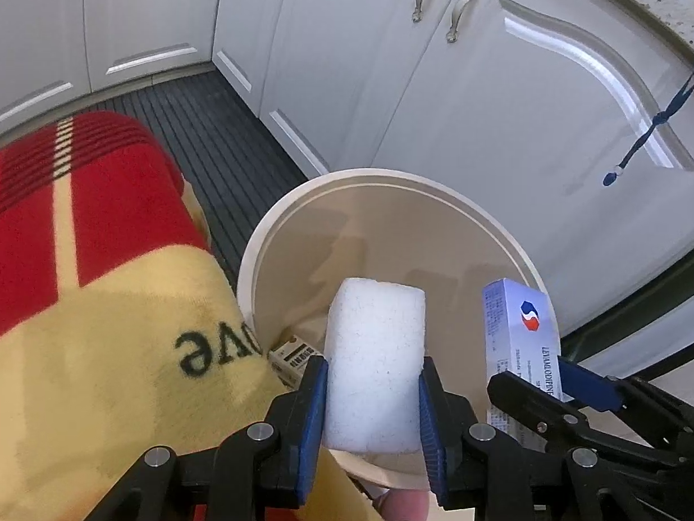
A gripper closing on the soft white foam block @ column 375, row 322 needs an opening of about 3 cm.
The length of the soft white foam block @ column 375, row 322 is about 6 cm.
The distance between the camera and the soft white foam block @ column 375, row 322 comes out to 11 cm.
